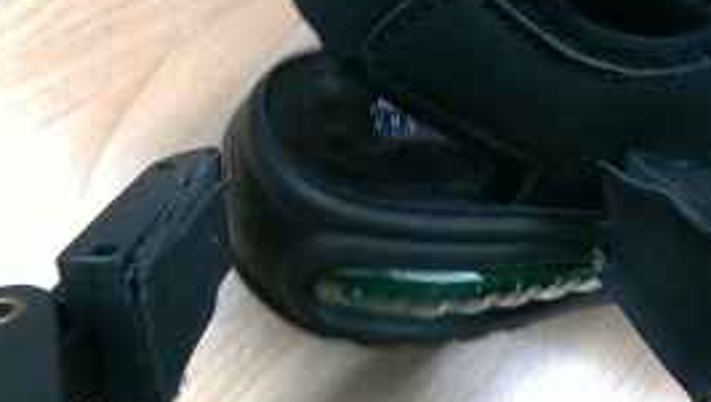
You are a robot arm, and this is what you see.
Q: How much more remote from the camera is the spot at pixel [65, 123] than the spot at pixel [451, 70]?
(1) 0.055 m
(2) 0.026 m
A: 1
Q: Need depth of the spot at pixel [38, 134] from the camera.
(1) 0.155 m
(2) 0.321 m
A: 1
Q: Which is closer to where the photo was taken from, the spot at pixel [603, 91] or the spot at pixel [225, 9]?
(1) the spot at pixel [225, 9]
(2) the spot at pixel [603, 91]
A: 2
Q: What is the distance between the camera and the spot at pixel [118, 358]?
(1) 0.009 m
(2) 0.018 m
(3) 0.036 m
(4) 0.074 m
A: 4
